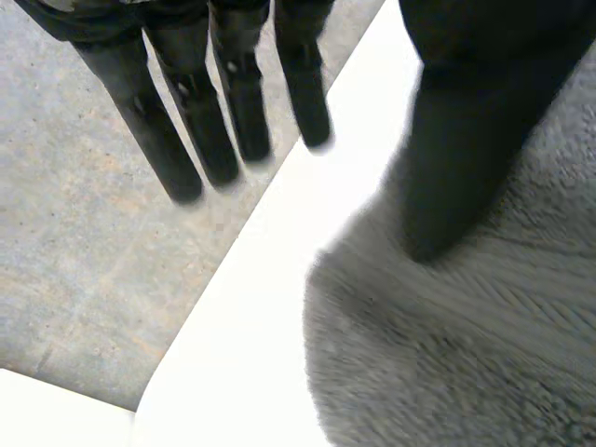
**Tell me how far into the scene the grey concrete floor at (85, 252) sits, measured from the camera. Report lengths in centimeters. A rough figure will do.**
48 centimeters.

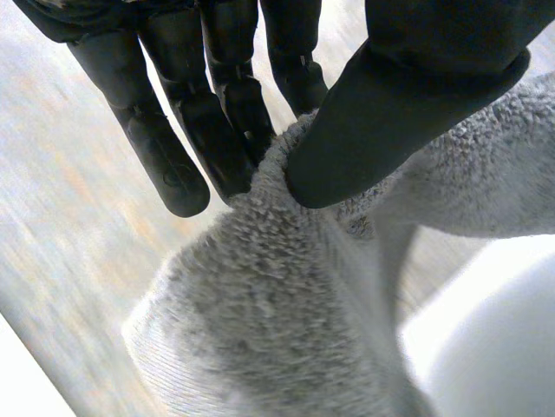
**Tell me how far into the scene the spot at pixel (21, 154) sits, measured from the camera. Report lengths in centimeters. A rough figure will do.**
60 centimeters.

